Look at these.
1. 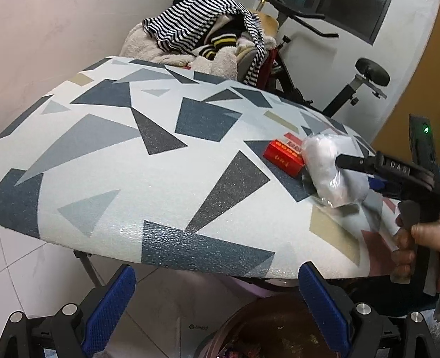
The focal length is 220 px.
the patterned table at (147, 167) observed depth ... 8.8in
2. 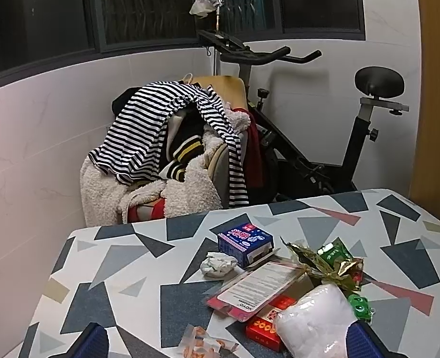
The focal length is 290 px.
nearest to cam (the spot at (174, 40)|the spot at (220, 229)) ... the spot at (220, 229)
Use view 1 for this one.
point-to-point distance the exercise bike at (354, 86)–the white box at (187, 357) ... 52.7in
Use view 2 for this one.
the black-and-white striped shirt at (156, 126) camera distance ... 39.0in
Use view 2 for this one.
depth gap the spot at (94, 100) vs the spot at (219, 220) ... 17.4in
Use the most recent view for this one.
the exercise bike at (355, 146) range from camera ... 44.5in
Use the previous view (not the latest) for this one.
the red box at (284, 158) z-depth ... 11.5in
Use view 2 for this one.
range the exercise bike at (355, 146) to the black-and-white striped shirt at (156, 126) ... 31.0in
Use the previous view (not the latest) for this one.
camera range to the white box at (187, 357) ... 15.4in
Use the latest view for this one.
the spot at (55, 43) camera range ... 44.3in
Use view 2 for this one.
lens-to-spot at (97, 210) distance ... 40.8in
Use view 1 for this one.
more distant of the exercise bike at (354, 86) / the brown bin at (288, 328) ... the exercise bike
